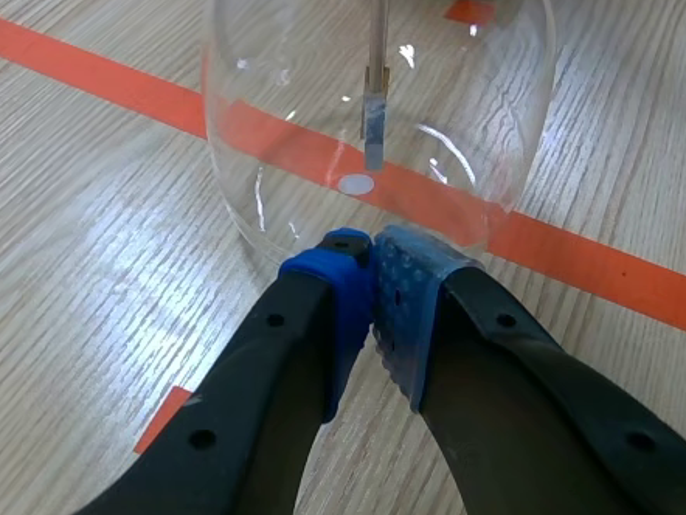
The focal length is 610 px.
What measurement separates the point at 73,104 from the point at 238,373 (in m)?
0.190

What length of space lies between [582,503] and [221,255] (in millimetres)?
141

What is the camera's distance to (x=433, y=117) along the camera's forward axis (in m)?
0.228

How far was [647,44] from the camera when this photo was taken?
25.4 centimetres

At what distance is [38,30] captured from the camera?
25.4 cm

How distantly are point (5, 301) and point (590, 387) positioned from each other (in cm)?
16.8

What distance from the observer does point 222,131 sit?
0.220 meters

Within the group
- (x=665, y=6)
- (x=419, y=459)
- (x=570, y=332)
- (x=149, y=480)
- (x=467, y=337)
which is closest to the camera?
(x=149, y=480)

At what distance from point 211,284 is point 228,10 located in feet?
0.457

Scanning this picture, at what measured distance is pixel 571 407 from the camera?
0.073 metres

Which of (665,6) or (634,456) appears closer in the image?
(634,456)

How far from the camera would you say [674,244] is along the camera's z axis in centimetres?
19.6

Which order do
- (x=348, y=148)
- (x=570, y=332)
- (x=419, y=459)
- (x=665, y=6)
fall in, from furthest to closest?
1. (x=665, y=6)
2. (x=348, y=148)
3. (x=570, y=332)
4. (x=419, y=459)

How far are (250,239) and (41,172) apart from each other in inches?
3.20

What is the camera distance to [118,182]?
0.681ft

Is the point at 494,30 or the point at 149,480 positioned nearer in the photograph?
the point at 149,480

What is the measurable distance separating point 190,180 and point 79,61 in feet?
0.278

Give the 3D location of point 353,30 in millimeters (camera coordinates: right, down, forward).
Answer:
(4, -96, 254)

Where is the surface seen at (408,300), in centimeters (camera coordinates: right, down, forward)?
(1.2, 0.7, 10.8)

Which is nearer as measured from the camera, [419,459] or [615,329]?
[419,459]

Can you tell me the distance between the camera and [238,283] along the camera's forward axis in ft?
0.611

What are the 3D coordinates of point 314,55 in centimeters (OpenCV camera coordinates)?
(-1.2, -8.3, 24.5)

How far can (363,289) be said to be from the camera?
11.5cm
